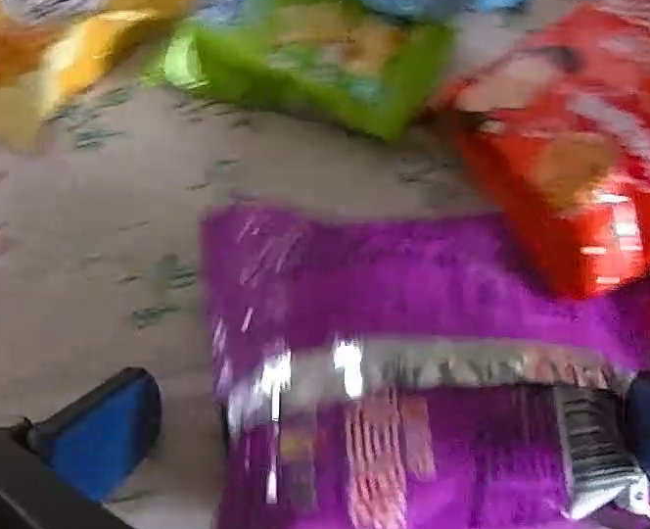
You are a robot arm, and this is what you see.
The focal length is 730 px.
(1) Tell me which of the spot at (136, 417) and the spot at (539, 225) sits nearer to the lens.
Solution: the spot at (136, 417)
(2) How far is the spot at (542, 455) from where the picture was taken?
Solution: roughly 0.121 metres
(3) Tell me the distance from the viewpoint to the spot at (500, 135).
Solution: roughly 0.172 metres
